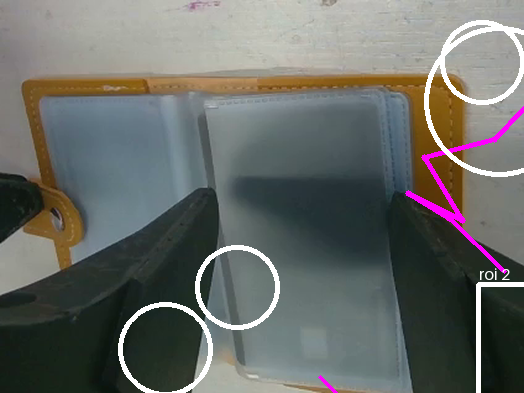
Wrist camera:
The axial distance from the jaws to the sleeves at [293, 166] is 0.014 m.
